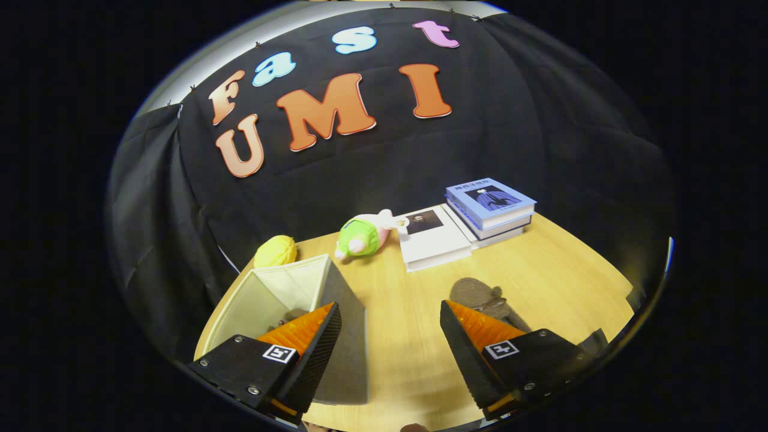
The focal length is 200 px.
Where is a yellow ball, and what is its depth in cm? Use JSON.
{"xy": [276, 254], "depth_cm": 56.1}
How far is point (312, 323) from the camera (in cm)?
10.7
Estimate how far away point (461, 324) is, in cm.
10.0
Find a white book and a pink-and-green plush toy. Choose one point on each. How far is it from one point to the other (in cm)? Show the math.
White book: pixel (435, 245), depth ≈ 46.3 cm
Pink-and-green plush toy: pixel (363, 233), depth ≈ 49.4 cm
Difference in the image plane ≈ 18.0 cm
Depth difference = 49.4 − 46.3 = 3.1 cm
Total distance = √(difference in the image plane² + depth difference²) = √(18.0² + 3.1²) = 18.3 cm
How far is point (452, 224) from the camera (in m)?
0.532
